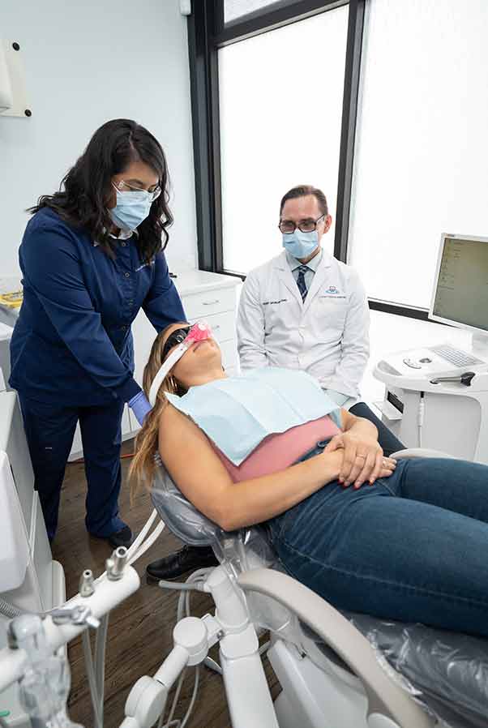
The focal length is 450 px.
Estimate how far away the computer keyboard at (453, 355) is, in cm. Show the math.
Edge pixels: (428, 348), (484, 363)
Real span ≈ 22.1 cm
Span in pixels = √((484 − 428)² + (363 − 348)²) = 58 px
Distance from the camera = focal length × real span ÷ span in pixels = 450 × 22.1 ÷ 58 = 171.5 cm
